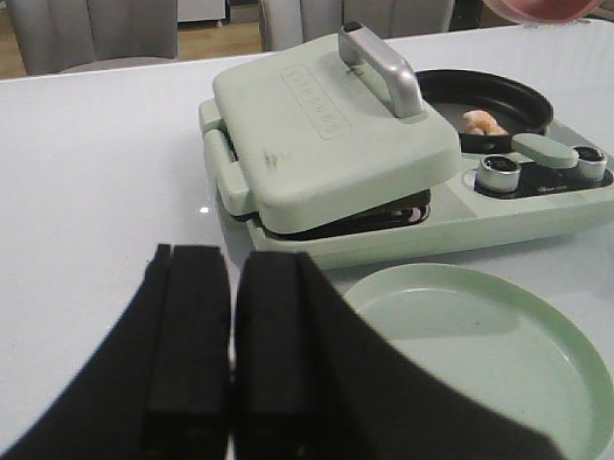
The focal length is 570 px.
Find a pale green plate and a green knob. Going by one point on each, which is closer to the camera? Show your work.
Pale green plate: pixel (474, 349), depth ≈ 41.5 cm
Green knob: pixel (535, 147), depth ≈ 48.1 cm
Depths: 41.5 < 48.1
Closer to the camera: pale green plate
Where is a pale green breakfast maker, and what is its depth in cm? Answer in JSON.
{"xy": [392, 173], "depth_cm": 42.5}
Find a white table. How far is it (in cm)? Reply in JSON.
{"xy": [20, 202], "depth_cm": 59.6}
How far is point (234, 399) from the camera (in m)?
0.083
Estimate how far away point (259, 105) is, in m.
0.540
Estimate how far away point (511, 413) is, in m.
0.370
